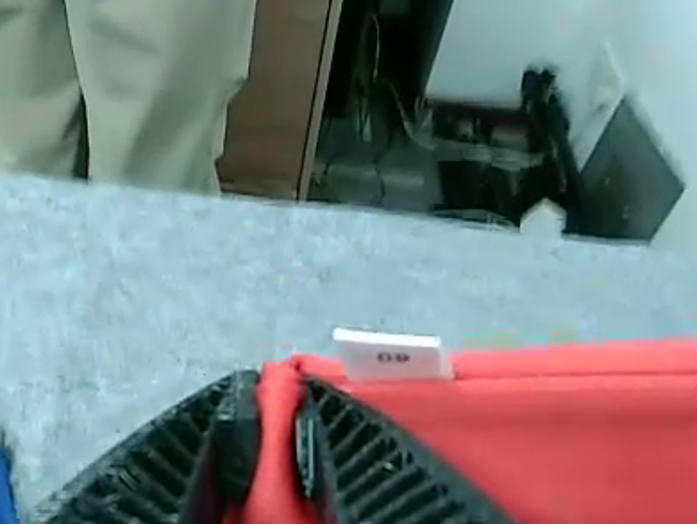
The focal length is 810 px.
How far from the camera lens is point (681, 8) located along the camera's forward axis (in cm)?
97.8

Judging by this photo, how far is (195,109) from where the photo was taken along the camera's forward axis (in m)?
0.800

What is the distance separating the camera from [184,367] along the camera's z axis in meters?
0.498

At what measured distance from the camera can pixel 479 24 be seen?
1237 millimetres

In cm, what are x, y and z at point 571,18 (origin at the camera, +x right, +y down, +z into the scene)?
(32.4, -35.5, 120.8)

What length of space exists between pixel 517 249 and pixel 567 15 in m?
0.719

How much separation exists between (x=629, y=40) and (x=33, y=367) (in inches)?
34.69

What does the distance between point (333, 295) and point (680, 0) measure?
2.196 feet

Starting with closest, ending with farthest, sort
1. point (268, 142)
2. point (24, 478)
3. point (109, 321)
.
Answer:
point (24, 478)
point (109, 321)
point (268, 142)

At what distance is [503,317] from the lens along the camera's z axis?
22.03 inches

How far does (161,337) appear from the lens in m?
0.511

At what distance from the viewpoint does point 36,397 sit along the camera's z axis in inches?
18.41

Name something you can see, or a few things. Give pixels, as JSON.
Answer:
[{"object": "small white tag", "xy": [388, 354]}]

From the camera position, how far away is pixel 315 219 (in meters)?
0.607

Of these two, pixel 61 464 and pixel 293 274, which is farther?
pixel 293 274

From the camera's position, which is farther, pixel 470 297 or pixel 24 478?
pixel 470 297

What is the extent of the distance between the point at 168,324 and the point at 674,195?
72.7 cm

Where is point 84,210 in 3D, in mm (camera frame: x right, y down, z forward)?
(-191, -37, 578)
